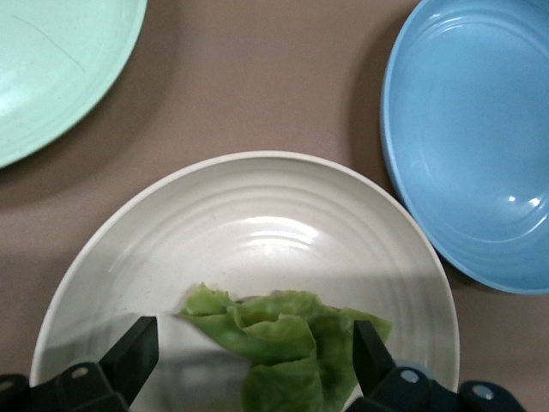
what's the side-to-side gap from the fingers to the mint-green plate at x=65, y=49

88 mm left

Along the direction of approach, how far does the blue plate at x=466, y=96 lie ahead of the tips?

64 mm

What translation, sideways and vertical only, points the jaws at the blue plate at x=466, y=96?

134 mm right, 131 mm up

